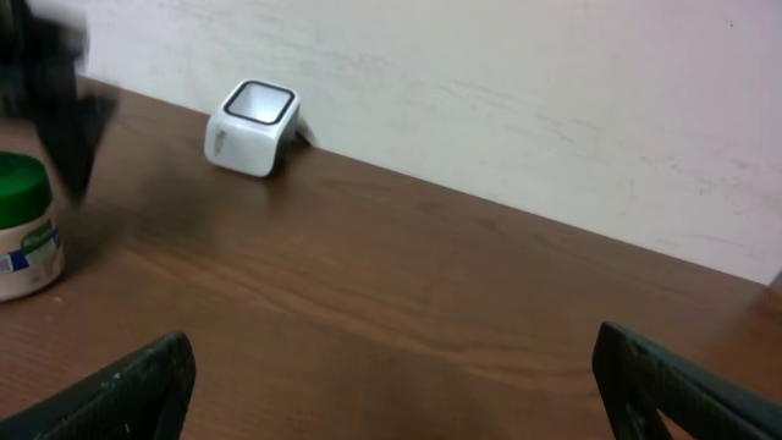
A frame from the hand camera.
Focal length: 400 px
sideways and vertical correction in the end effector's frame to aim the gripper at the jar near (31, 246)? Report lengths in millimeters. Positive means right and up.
(-234, -52)
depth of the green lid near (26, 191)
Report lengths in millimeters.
245
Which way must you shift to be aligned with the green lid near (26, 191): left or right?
left
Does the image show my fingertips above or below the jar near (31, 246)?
below
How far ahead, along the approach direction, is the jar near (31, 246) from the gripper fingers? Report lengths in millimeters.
153
